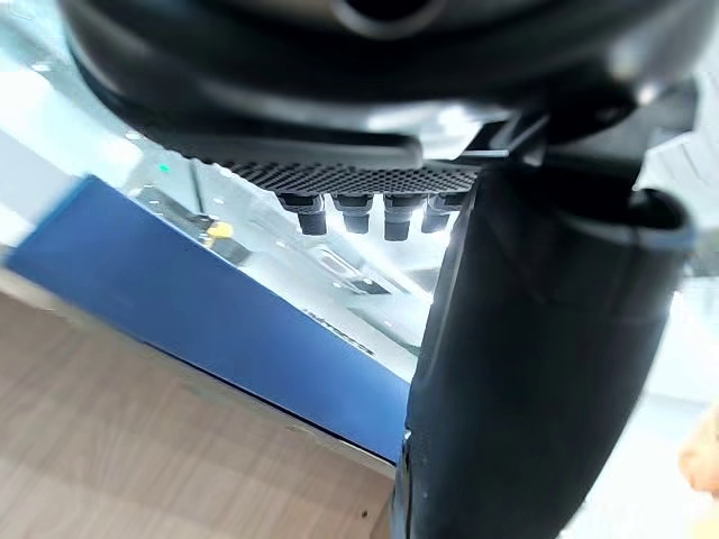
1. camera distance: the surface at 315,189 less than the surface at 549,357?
no
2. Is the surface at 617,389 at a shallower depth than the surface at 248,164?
yes
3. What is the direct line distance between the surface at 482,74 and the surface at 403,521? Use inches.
3.5 inches
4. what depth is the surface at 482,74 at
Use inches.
1.6 inches
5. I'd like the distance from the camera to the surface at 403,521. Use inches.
3.1 inches
